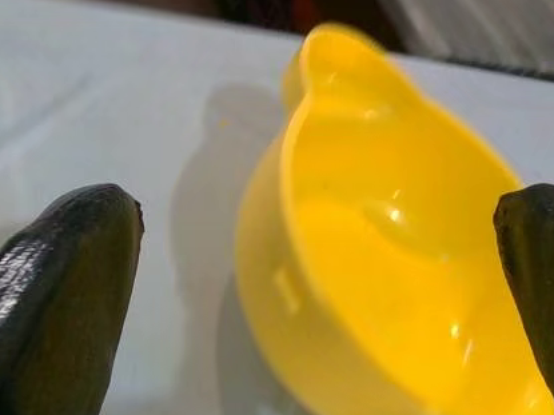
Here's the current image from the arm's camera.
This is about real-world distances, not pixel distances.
Report the point-to-point distance between pixel x=242, y=47 and pixel x=487, y=152.
Answer: about 115 millimetres
Find the distance between pixel x=487, y=152 and the camera.
Answer: about 182 millimetres
How far into the scene is pixel x=179, y=90, counting from the camera?
Answer: about 204 millimetres
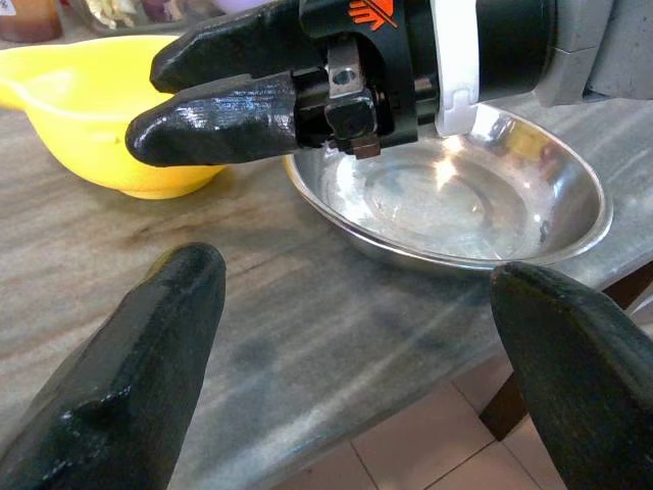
Report the point-to-point distance between pixel x=476, y=321 and the steel dish seen at x=459, y=199.
Answer: about 79 millimetres
Find the distance between the steel dish seen at x=459, y=199 and the camera.
Answer: about 229 millimetres
How far into the scene is pixel x=86, y=219, counting from the camera?
Answer: about 201 millimetres
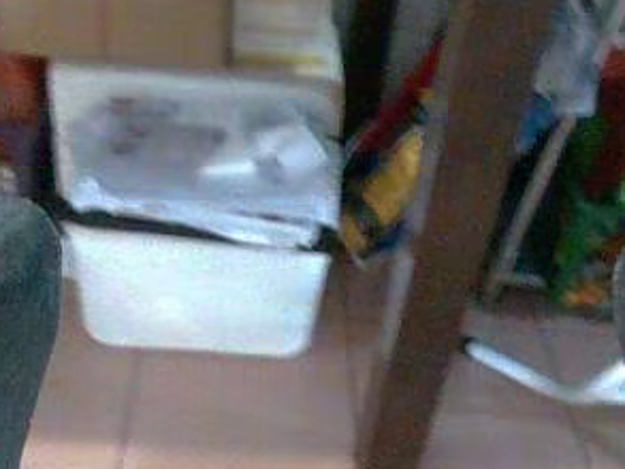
Report the point-to-point distance between pixel x=314, y=26 and pixel x=222, y=163.
Answer: about 259 millimetres
Find the distance between pixel x=43, y=114 and the camera.
Answer: about 1211 millimetres
How far into the scene is pixel x=598, y=391, counting from the camera?
Answer: about 941 millimetres
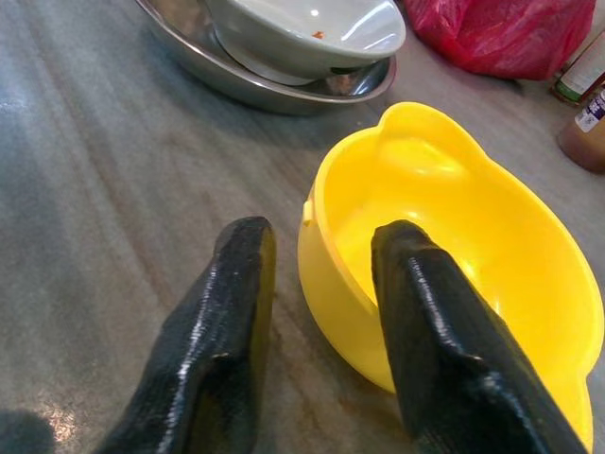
Report the point-to-point distance between pixel x=434, y=304 and pixel x=8, y=250.
Answer: about 145 millimetres
Find the distance between pixel x=476, y=29 and the camera.
Answer: about 351 millimetres
How far into the scene is pixel x=437, y=94, counting from the camera?
Answer: about 331 millimetres
